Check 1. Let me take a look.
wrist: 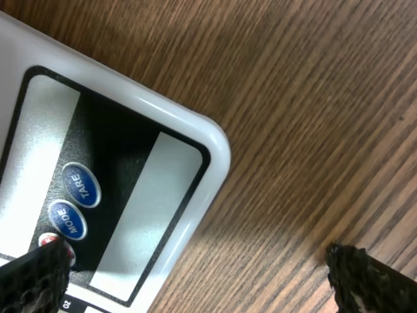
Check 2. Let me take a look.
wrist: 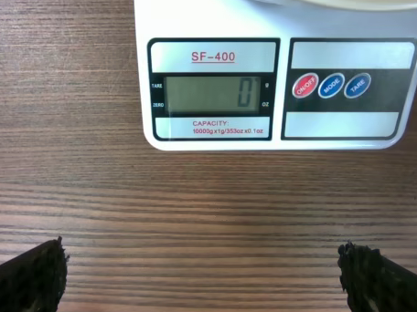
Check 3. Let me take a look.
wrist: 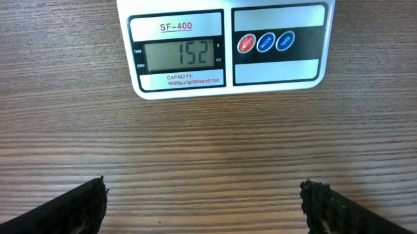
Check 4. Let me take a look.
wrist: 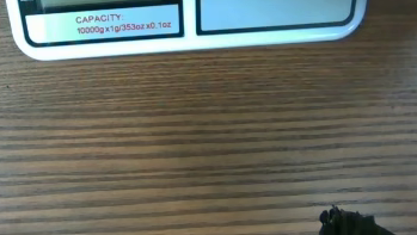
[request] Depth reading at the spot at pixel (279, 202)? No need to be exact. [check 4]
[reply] 22 centimeters.
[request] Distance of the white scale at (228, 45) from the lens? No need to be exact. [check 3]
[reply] 16 centimeters.
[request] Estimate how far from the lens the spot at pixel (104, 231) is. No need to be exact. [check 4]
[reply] 21 centimeters.
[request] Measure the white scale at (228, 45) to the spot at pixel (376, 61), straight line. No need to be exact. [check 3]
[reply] 13 centimeters.
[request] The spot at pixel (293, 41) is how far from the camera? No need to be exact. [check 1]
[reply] 8 centimeters.
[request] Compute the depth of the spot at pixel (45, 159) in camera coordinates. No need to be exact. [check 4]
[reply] 19 centimeters.
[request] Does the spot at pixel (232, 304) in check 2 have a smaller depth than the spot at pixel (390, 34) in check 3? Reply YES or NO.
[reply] NO.
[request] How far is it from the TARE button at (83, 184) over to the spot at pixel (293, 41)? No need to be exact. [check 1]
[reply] 8 centimeters.
